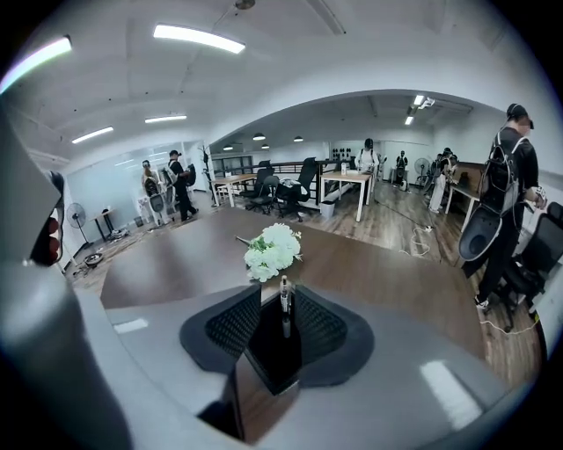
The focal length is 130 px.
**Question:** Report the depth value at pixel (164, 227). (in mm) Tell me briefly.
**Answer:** The distance from the camera to pixel (164, 227) is 2650 mm.

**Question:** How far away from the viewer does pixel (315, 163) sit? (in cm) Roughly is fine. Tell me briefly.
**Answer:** Pixel (315, 163) appears at a camera distance of 230 cm.

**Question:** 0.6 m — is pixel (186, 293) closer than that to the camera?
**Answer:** yep

